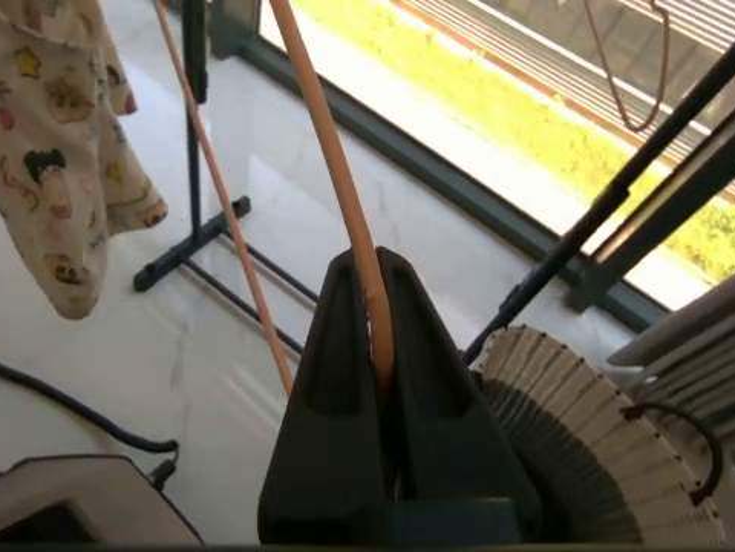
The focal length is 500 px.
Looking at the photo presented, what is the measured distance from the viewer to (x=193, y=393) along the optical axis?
1031mm

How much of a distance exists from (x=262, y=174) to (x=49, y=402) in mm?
742

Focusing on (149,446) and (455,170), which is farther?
(455,170)

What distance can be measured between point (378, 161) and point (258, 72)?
493mm

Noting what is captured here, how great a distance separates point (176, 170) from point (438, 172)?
0.706 meters

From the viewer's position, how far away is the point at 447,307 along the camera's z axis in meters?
1.231

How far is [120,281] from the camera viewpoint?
43.40 inches

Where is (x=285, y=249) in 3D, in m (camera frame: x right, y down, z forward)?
(-0.205, -0.066, 1.223)

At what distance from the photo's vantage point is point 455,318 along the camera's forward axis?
3.996 feet

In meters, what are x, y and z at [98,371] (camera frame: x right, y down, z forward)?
(-0.555, 0.198, 0.976)

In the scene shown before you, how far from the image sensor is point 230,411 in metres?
1.030

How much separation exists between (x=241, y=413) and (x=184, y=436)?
0.404 ft

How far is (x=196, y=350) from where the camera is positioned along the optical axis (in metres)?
1.077

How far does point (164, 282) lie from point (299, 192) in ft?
1.370

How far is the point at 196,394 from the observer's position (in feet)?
3.384

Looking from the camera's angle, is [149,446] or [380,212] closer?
[149,446]

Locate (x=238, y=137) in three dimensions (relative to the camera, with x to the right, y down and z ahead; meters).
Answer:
(-0.363, -0.388, 1.362)

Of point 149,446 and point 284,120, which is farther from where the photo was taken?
point 284,120

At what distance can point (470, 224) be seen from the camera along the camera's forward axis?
134.6 cm

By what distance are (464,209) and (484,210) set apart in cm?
5.4

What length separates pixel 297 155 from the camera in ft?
4.467
